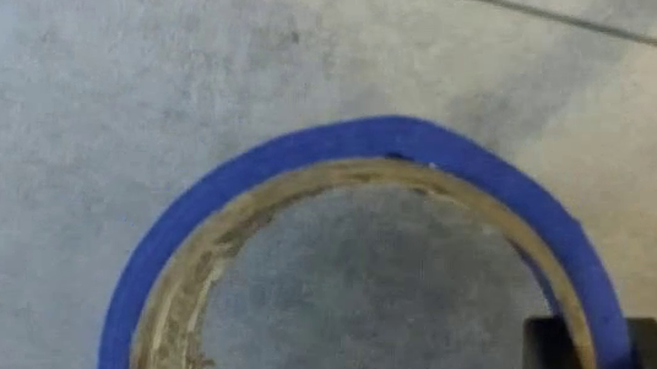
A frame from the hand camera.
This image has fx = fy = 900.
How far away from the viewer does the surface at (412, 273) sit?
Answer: The depth is 20.5 cm.
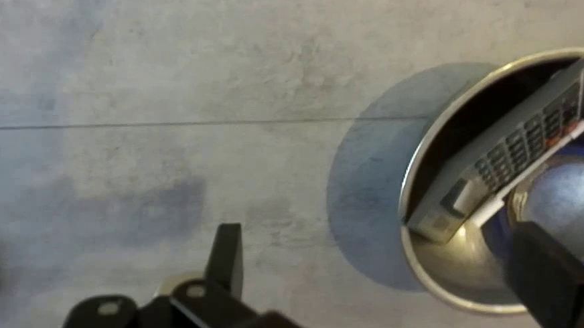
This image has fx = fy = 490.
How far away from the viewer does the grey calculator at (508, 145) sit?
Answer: The depth is 32.6 cm.
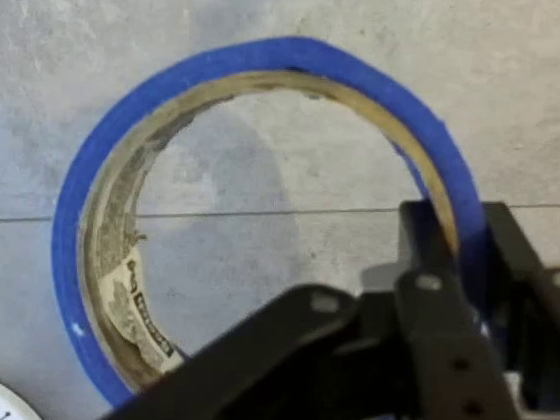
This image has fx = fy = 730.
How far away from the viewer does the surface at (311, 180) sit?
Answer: The depth is 27.2 cm.
